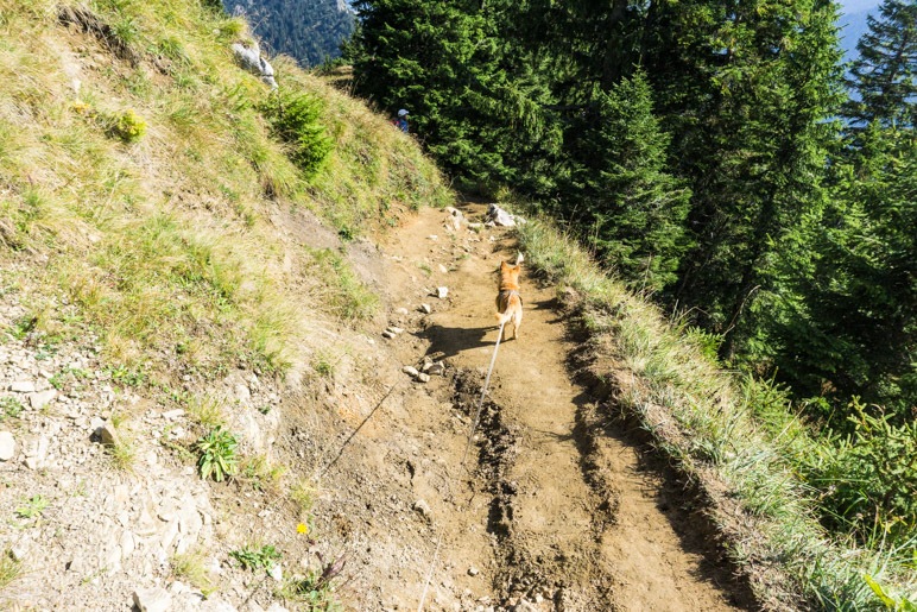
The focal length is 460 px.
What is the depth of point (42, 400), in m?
3.154
